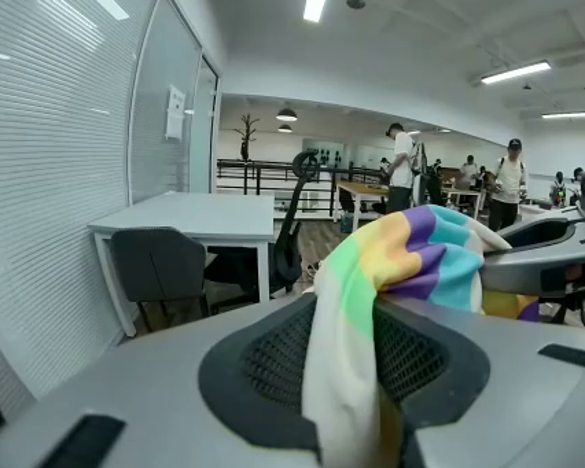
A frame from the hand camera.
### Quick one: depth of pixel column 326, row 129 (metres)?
4.532 m.

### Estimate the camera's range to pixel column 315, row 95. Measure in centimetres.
289.5 cm or so.

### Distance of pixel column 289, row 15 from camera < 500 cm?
yes

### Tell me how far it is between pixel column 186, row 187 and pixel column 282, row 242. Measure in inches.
I get 63.4 in.

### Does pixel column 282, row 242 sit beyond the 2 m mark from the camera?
no

